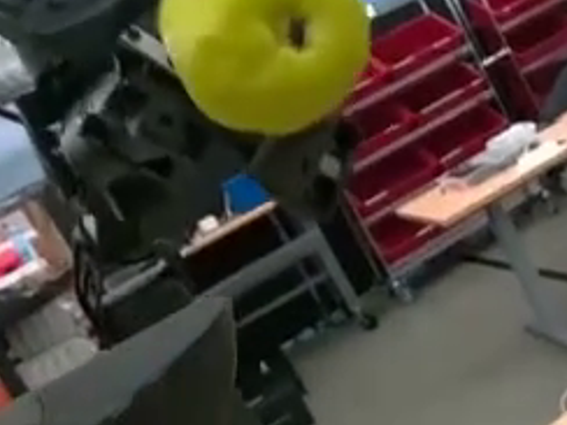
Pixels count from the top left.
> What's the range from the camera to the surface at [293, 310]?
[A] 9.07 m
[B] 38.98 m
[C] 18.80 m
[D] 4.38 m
D
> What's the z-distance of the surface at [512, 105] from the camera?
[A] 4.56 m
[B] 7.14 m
A
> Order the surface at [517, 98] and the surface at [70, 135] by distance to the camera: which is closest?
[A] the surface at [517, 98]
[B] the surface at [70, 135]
B
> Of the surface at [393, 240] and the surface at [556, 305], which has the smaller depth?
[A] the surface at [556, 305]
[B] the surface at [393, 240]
A
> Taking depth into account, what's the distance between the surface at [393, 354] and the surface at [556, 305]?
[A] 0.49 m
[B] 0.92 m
B
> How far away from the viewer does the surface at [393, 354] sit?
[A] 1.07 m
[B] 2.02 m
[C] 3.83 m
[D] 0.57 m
C
